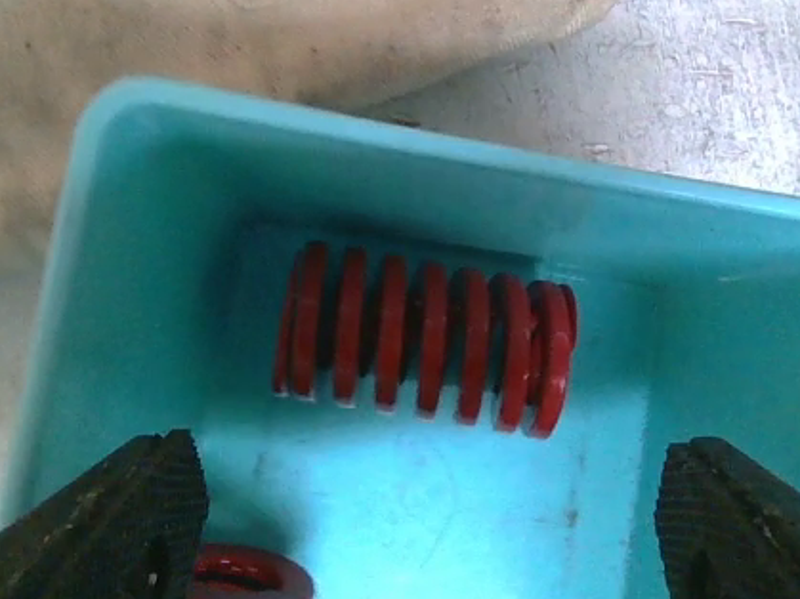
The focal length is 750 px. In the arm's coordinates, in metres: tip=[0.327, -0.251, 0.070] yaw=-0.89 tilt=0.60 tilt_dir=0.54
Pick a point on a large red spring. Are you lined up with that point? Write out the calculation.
Large red spring: pixel (468, 329)
Spot straight below the gripper: (412, 424)
Error right in the picture: about 0.008 m
Error up in the picture: about 0.019 m
Picture right, in the arm's axes = (cos(yaw), sin(yaw)) = (cos(-0.89), sin(-0.89)) = (0.629, -0.777)
Picture up, in the arm's axes = (-sin(yaw), cos(yaw)) = (0.777, 0.629)
Move = error right * picture right + error up * picture up = 0.008 * (0.629, -0.777) + 0.019 * (0.777, 0.629) = (0.020, 0.006) m
New position = tip + move = (0.327, -0.251) + (0.020, 0.006) = (0.347, -0.245) m
Length of the move = sqrt(0.020^2 + 0.006^2) = 0.021 m
Lined up (within 0.02 m)? 0.021 >= 0.02, so no
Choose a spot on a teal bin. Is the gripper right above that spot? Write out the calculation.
Teal bin: pixel (753, 319)
Spot straight below the gripper: (412, 424)
Error right in the picture: about 0.055 m
Error up in the picture: about 0.021 m
Picture right, in the arm's axes = (cos(yaw), sin(yaw)) = (cos(-0.89), sin(-0.89)) = (0.629, -0.777)
Picture up, in the arm's axes = (-sin(yaw), cos(yaw)) = (0.777, 0.629)
Move = error right * picture right + error up * picture up = 0.055 * (0.629, -0.777) + 0.021 * (0.777, 0.629) = (0.051, -0.030) m
New position = tip + move = (0.327, -0.251) + (0.051, -0.030) = (0.378, -0.281) m
Length of the move = sqrt(0.051^2 + (-0.030)^2) = 0.059 m
Lined up (within 0.02 m)? 0.059 >= 0.02, so no
